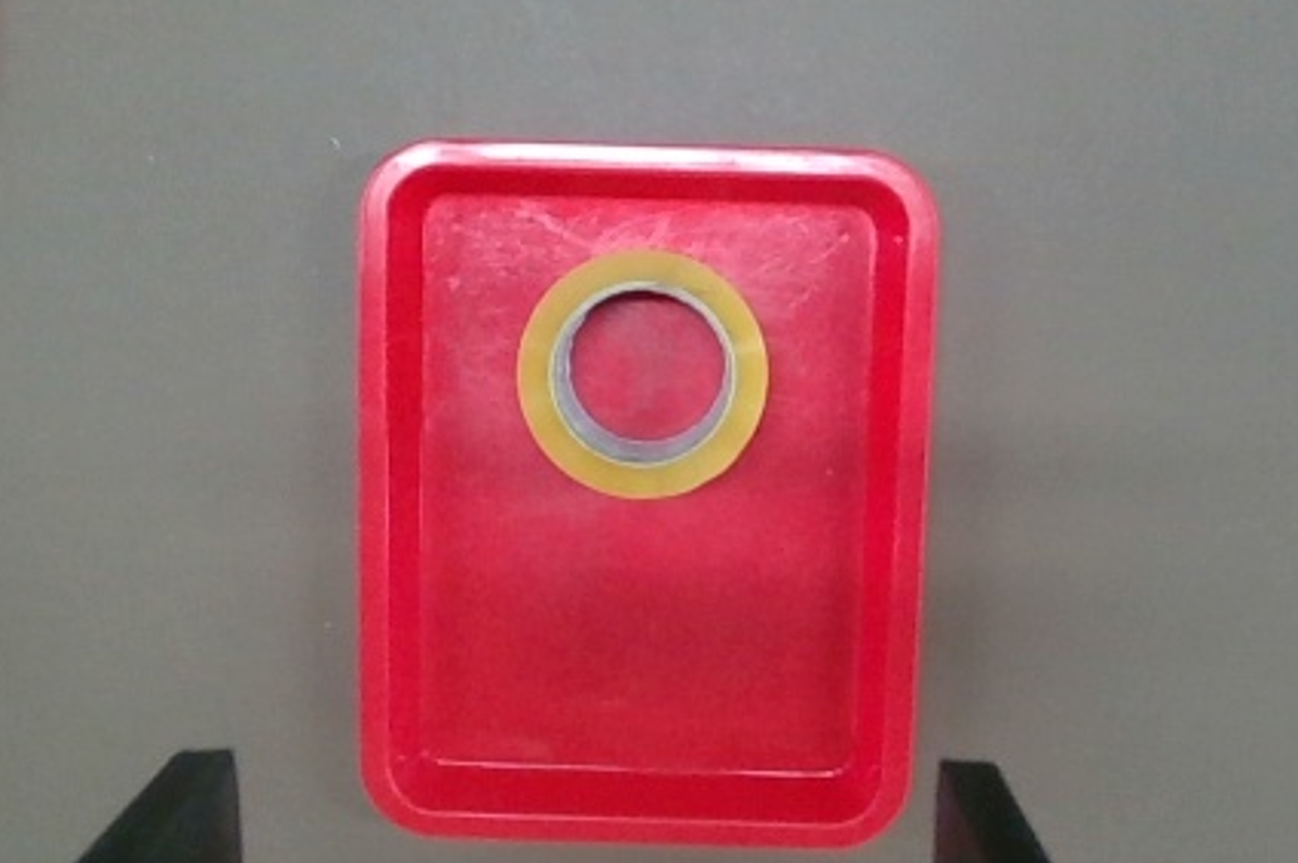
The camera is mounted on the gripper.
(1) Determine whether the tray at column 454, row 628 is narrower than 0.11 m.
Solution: No
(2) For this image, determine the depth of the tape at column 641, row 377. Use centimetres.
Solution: ~58 cm
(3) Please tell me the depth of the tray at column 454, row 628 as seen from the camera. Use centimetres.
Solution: ~59 cm
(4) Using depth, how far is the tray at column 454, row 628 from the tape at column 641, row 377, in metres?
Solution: ~0.16 m
